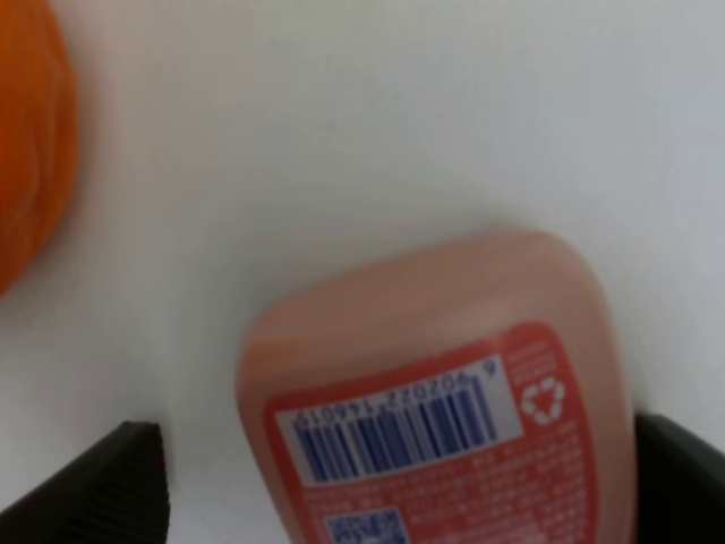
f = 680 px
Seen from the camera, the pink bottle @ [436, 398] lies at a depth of 0.095 metres.
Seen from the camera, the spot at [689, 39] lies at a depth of 0.108 metres.
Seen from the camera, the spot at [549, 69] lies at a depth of 0.110 metres.
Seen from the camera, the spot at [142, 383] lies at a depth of 0.130 metres.
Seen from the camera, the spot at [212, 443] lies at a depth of 0.134 metres.
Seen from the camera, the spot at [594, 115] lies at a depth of 0.112 metres.
